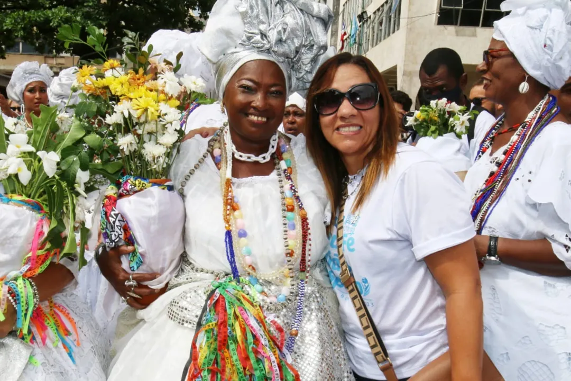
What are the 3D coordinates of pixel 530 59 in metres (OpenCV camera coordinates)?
(1.17, -0.63, 2.41)

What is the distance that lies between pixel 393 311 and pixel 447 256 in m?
0.33

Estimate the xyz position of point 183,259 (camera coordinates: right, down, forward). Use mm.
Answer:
(-468, 315, 2322)

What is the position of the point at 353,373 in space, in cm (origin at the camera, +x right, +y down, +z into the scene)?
(30, 81, 224)

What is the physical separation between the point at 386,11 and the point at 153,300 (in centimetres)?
1916

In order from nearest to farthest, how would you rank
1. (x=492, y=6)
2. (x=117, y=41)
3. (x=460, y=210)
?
(x=460, y=210), (x=117, y=41), (x=492, y=6)

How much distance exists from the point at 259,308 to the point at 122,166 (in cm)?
86

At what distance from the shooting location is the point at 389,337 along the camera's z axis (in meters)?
2.08

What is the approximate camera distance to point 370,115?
7.11 ft

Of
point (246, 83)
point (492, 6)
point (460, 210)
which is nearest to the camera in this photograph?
point (460, 210)

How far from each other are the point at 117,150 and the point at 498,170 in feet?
5.83

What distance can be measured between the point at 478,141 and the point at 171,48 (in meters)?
2.40

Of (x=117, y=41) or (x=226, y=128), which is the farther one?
(x=117, y=41)

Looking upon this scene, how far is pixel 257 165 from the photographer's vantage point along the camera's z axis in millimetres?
2506

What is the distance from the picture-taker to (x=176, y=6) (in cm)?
1414

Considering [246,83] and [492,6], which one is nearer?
[246,83]

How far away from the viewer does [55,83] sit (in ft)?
21.8

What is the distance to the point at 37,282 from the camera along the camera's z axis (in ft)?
6.77

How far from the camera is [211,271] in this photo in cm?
222

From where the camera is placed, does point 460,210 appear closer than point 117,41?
Yes

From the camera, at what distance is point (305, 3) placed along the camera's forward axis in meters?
2.35

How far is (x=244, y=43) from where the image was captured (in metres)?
2.34

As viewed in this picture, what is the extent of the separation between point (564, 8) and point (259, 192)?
5.60 feet
